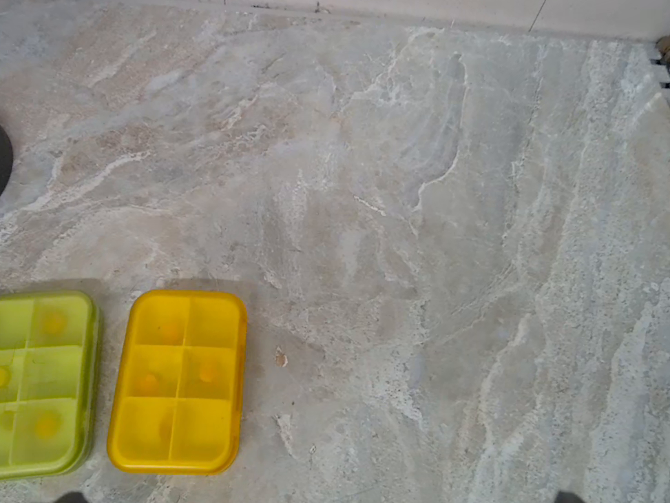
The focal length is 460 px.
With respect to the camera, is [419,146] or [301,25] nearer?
[419,146]

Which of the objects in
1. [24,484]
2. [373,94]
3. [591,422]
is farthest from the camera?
[373,94]

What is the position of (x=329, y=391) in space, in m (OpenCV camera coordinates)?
(-0.005, 0.083, 0.295)

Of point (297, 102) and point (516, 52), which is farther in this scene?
point (516, 52)

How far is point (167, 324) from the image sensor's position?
0.278 metres

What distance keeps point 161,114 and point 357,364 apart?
9.62 inches

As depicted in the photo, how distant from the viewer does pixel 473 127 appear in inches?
16.05

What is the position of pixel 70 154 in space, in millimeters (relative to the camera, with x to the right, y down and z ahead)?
(-205, -70, 347)

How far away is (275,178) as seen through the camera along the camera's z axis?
360mm

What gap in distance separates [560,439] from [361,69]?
314 millimetres

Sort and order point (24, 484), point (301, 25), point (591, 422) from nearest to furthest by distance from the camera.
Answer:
point (24, 484) < point (591, 422) < point (301, 25)

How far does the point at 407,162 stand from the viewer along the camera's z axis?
0.382 m

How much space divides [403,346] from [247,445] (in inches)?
4.55

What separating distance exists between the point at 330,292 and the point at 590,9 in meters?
0.373

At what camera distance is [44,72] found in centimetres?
37.8

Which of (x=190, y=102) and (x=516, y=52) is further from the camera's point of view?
(x=516, y=52)

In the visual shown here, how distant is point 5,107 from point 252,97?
0.197 metres

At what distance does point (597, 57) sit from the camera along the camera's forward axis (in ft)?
1.512

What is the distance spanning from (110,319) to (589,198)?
37.3 cm

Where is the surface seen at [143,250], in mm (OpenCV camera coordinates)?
(-136, 0, 321)

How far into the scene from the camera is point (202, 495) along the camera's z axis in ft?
0.858

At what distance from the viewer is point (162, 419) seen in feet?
0.840

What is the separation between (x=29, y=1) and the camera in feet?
1.353
